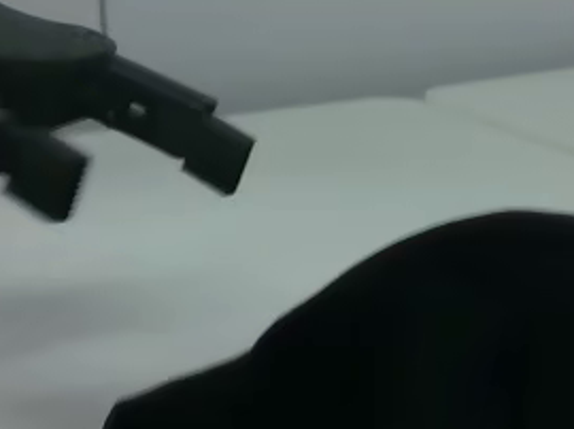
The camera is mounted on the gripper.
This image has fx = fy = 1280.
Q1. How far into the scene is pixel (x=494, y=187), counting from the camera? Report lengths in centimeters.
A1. ~67.6 cm

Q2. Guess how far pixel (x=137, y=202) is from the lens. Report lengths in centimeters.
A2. ~65.9 cm

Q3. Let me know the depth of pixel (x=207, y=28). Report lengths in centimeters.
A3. ~86.8 cm

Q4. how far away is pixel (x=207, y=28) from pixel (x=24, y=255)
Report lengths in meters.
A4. ~0.328 m

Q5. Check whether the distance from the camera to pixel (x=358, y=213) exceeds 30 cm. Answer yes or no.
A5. Yes

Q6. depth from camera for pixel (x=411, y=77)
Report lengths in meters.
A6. ~0.947 m

